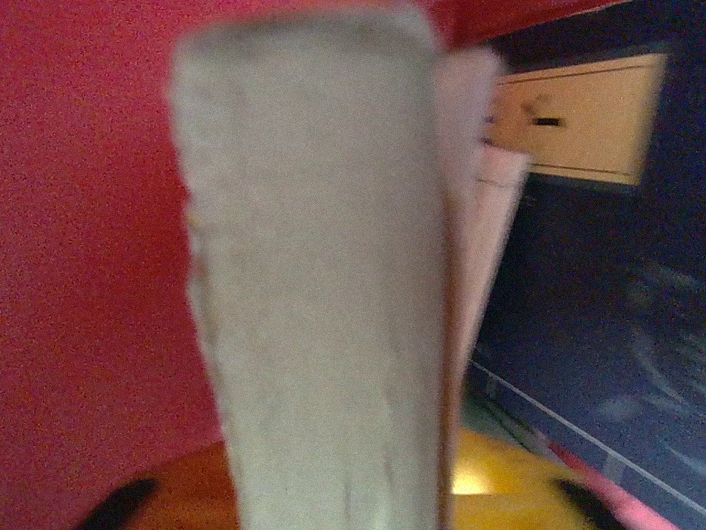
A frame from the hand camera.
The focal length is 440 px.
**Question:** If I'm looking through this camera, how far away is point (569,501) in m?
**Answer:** 0.058

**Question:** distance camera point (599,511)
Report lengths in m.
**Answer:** 0.056

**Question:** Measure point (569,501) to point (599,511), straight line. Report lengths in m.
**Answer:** 0.004

